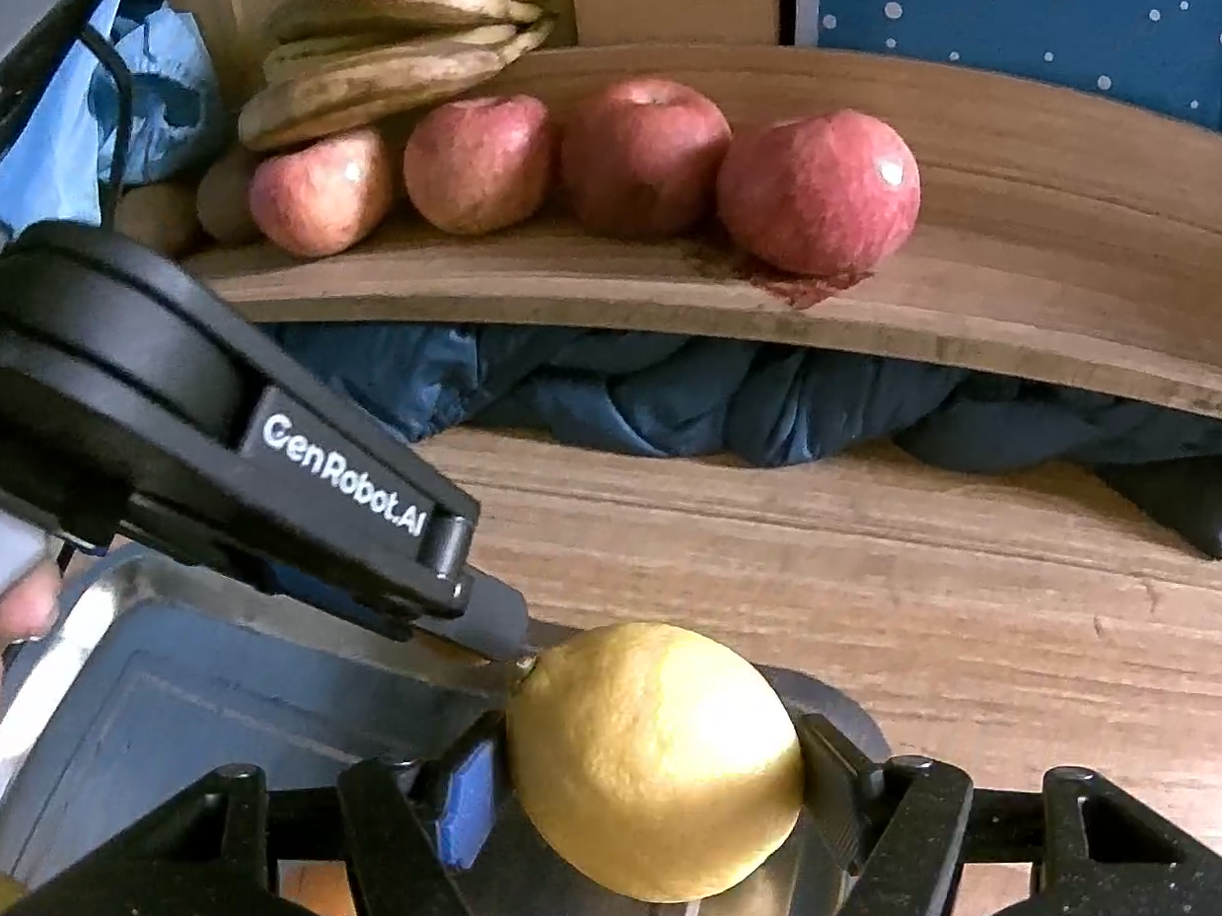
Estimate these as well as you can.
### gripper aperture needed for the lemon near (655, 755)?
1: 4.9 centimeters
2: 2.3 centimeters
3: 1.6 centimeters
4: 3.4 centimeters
1

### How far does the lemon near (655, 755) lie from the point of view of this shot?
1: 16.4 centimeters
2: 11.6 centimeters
2

